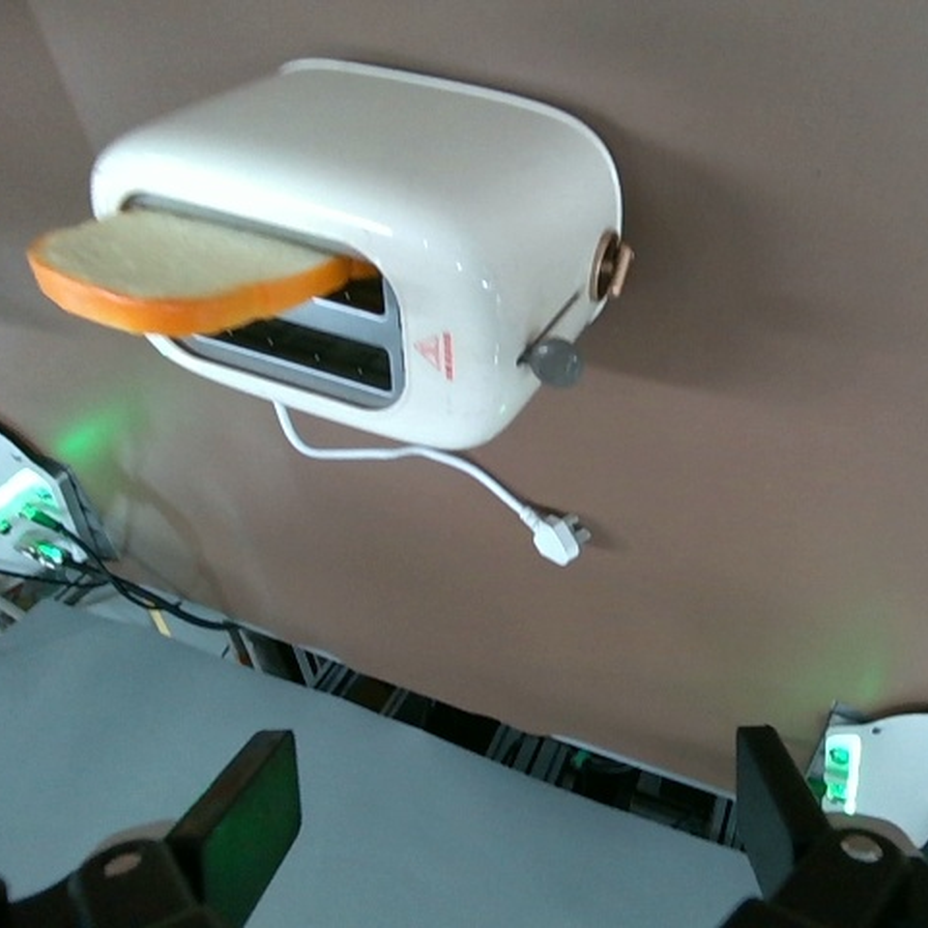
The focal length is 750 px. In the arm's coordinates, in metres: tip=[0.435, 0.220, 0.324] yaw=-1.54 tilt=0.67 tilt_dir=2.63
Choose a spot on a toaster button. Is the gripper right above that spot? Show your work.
Toaster button: pixel (555, 362)
Spot straight below the gripper: (789, 195)
Gap right in the picture ≈ -0.071 m
Gap up in the picture ≈ -0.034 m
Picture right, in the arm's axes = (cos(yaw), sin(yaw)) = (cos(-1.54), sin(-1.54)) = (0.031, -1.000)
Picture up, in the arm's axes = (-sin(yaw), cos(yaw)) = (1.000, 0.031)
Move = gap right × picture right + gap up × picture up = -0.071 × (0.031, -1.000) + (-0.034) × (1.000, 0.031) = (-0.036, 0.070) m
Goal = tip + move = (0.435, 0.220) + (-0.036, 0.070) = (0.399, 0.290) m
Distance to move = √((-0.036)² + 0.070²) = 0.079 m
Lined up (within 0.02 m)? 0.079 ≥ 0.02, so no
